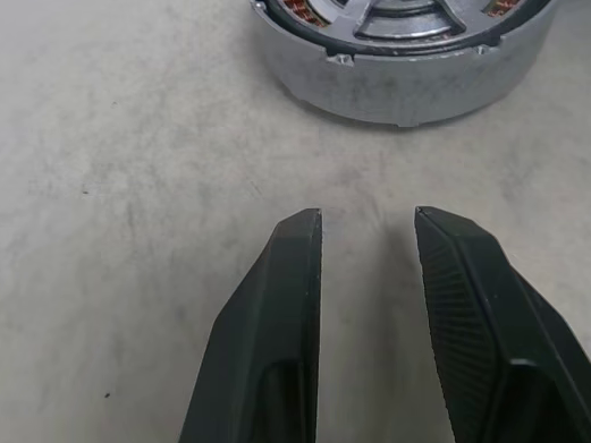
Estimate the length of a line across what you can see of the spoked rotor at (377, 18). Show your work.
True size: about 6.8 cm
Opposite edges: (260, 18), (552, 18)
Apparent size = 552 - 260 = 292 px
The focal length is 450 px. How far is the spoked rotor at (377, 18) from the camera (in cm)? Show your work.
Distance from the camera = focal length * true size / apparent size = 450 * 6.8 / 292 = 10.5 cm
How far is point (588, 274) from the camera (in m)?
0.089
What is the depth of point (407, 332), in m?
0.083
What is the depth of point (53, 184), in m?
0.122
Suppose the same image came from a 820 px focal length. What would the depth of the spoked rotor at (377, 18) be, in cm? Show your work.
Distance from the camera = focal length * true size / apparent size = 820 * 6.8 / 292 = 19.1 cm
